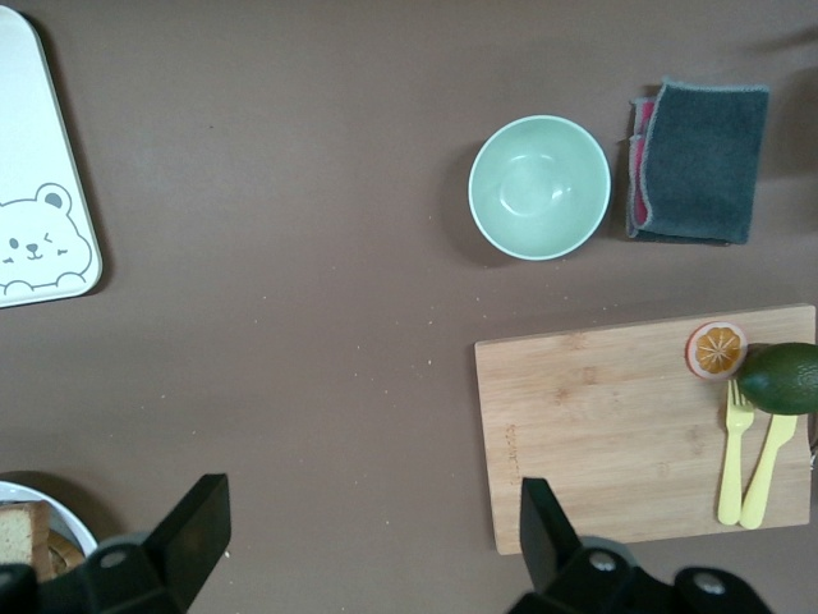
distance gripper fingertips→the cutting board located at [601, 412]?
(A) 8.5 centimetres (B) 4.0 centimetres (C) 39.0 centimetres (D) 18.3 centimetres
C
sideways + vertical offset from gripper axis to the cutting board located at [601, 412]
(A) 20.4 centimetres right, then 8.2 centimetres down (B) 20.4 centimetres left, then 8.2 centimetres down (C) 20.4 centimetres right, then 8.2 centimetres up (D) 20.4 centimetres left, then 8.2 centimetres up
A
